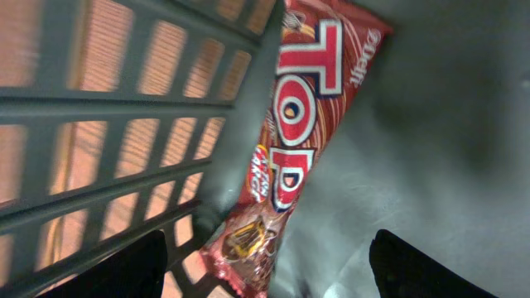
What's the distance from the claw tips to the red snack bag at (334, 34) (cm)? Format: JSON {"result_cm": 9.6}
